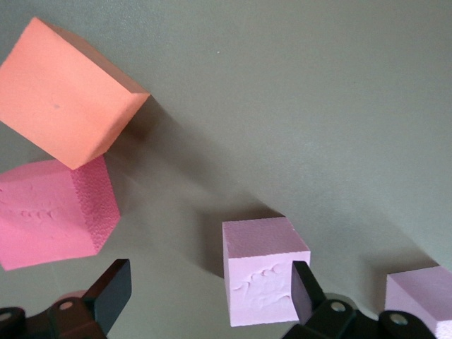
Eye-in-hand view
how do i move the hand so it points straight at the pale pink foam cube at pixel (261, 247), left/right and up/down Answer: right: 1.4 in; up: 0.0 in
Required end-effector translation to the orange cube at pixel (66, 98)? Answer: left: 3.2 in; up: 4.1 in; back: 0.1 in
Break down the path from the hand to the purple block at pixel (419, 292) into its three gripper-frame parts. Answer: right: 7.5 in; down: 2.3 in; forward: 3.4 in
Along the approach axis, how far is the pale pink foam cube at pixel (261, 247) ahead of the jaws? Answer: 1.7 in
